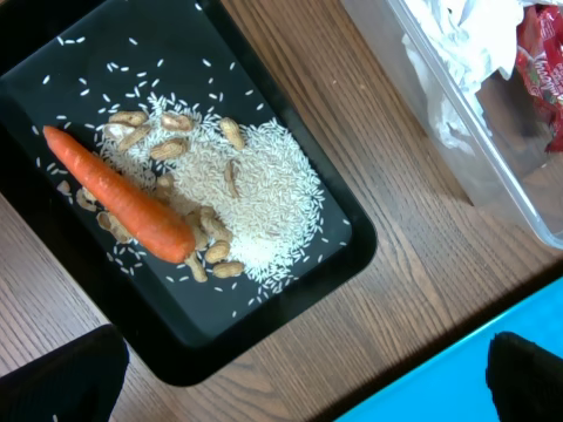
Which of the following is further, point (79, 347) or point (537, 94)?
point (537, 94)

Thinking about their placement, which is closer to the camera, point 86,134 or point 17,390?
point 17,390

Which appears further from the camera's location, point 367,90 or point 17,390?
point 367,90

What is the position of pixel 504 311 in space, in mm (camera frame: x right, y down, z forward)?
(186, 83, 302)

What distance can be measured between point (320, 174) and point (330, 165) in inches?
0.48

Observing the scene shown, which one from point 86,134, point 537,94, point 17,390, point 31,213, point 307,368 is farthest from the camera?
point 307,368

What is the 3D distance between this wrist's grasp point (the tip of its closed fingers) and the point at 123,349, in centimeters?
4.6

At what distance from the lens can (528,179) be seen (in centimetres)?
29.7

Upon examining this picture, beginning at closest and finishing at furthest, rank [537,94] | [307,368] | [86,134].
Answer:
1. [537,94]
2. [86,134]
3. [307,368]

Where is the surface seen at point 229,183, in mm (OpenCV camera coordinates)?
(-39, -21, 291)

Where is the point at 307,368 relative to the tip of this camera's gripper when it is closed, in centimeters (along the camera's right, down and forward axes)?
(1.6, 9.9, 22.4)

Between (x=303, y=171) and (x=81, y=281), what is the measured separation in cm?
17.5

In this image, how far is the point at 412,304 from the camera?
1.019ft

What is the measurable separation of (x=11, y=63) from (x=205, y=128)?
0.468 ft

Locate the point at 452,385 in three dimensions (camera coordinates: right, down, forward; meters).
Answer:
(0.147, 0.151, 0.316)

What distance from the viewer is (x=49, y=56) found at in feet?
0.937

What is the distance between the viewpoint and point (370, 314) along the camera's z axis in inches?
12.29

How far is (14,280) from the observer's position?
1.017 ft

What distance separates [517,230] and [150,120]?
0.305 m

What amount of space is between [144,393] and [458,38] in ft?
1.188

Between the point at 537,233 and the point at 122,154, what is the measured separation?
0.280 metres

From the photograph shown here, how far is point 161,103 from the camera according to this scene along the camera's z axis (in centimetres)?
28.7

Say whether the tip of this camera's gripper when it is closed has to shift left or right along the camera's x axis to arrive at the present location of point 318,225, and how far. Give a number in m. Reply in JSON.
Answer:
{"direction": "right", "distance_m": 0.023}

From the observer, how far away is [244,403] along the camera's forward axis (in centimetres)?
32.3

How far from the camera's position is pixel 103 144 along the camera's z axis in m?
0.290

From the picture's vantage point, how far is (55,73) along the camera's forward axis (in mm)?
287

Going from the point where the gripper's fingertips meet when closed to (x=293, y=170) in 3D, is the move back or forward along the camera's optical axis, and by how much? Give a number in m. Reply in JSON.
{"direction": "forward", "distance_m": 0.197}
